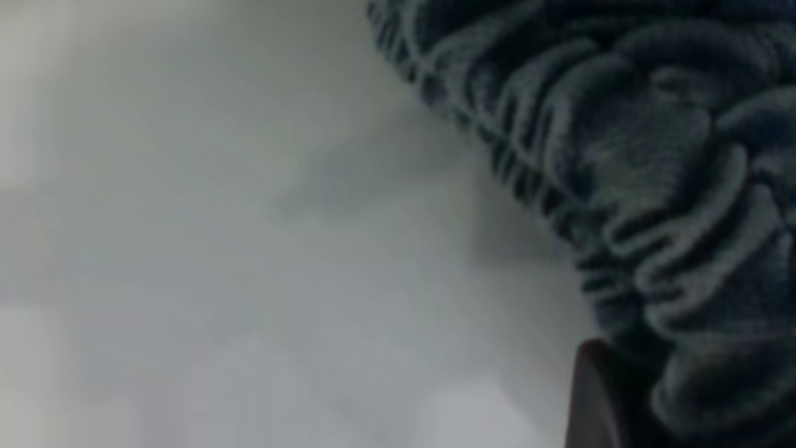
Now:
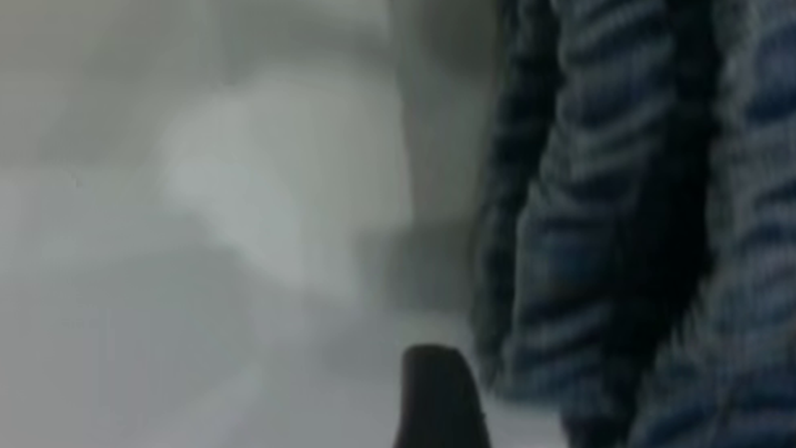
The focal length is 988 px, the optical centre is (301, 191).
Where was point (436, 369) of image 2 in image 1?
on the gripper
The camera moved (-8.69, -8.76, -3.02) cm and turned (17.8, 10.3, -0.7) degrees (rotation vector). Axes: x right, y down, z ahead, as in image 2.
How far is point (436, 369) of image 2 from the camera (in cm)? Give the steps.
Same point in image 1: it moves with the camera, so can't triangulate
Depth: about 11.7 cm
